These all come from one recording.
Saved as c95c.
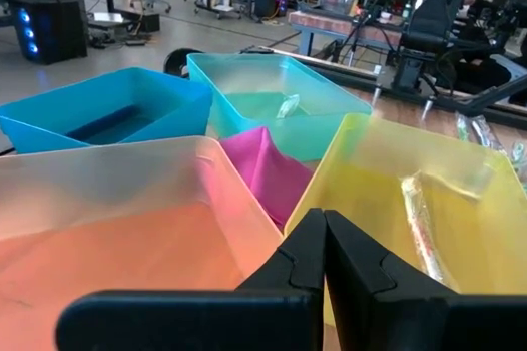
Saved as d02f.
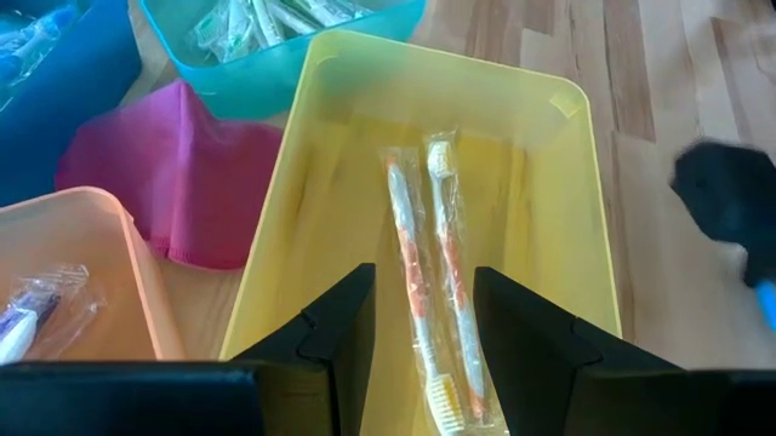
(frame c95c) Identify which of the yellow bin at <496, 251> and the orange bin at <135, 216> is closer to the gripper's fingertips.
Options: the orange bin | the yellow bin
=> the orange bin
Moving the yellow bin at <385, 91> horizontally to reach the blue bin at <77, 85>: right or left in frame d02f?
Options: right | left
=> left
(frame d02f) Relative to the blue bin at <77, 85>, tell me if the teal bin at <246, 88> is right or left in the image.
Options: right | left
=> right
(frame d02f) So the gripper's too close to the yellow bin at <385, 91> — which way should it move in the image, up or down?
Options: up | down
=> down
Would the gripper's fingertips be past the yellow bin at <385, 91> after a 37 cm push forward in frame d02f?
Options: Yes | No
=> Yes
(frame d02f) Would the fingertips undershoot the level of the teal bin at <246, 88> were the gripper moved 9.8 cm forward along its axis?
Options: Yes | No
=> Yes
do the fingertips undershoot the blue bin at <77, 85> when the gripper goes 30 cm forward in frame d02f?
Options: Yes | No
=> No
